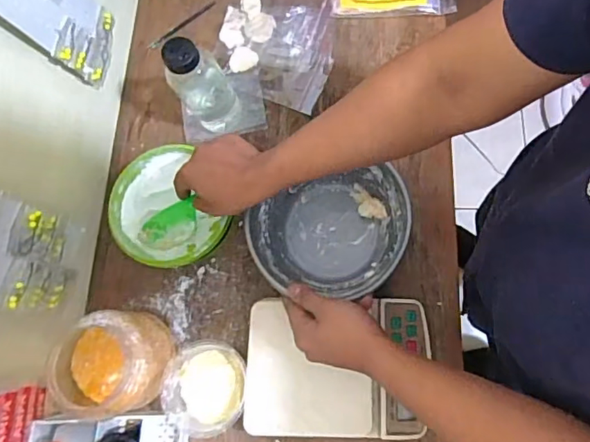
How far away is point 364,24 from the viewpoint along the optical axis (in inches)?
30.06

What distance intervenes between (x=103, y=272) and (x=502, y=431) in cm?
53.1

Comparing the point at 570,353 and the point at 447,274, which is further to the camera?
the point at 447,274

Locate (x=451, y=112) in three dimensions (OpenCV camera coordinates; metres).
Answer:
(0.126, -0.087, 0.393)

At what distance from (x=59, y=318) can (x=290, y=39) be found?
0.48m

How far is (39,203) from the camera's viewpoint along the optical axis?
2.019 feet

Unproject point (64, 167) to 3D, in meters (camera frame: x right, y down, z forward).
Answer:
(-0.279, -0.071, 0.664)

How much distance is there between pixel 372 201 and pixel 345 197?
4.3 cm

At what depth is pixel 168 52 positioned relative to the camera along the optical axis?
59.5cm

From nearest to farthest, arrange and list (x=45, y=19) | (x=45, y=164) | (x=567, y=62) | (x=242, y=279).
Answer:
(x=567, y=62) → (x=45, y=19) → (x=45, y=164) → (x=242, y=279)

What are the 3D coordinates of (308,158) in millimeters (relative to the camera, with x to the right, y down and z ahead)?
(15, -60, 483)

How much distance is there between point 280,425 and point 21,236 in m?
0.34

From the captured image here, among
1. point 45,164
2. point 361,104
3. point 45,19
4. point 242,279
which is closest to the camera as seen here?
point 361,104

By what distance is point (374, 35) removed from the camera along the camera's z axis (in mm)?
762

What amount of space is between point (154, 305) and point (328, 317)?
10.81 inches

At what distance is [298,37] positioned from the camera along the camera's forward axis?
0.77 metres

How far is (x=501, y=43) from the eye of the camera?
1.073ft

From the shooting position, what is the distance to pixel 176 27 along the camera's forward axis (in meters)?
0.81

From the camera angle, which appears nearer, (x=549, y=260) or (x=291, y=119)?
(x=549, y=260)

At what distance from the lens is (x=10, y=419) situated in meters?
0.57

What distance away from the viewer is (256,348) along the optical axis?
642 millimetres

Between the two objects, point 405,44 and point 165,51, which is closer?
point 165,51

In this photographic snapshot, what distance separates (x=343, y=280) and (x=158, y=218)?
250 millimetres
